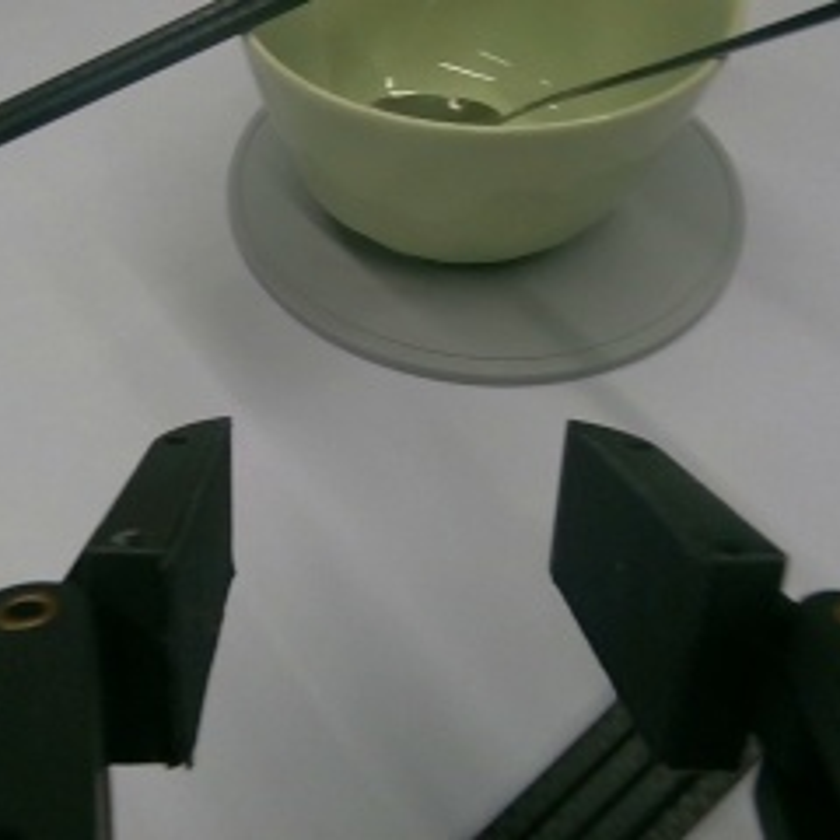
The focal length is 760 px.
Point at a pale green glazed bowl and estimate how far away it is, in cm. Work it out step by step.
Pixel: (463, 194)
Opposite edges: (274, 131), (677, 131)
Span in the image = 677 - 274 = 403 px
Actual span: about 9.3 cm
Distance = focal length * actual span / span in the image = 760 * 9.3 / 403 = 17.5 cm
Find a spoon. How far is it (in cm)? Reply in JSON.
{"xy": [432, 103], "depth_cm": 23.7}
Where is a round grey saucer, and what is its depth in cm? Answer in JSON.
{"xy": [551, 316], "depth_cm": 21.0}
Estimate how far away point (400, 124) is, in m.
0.155
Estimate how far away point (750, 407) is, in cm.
19.8
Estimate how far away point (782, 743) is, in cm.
6.4
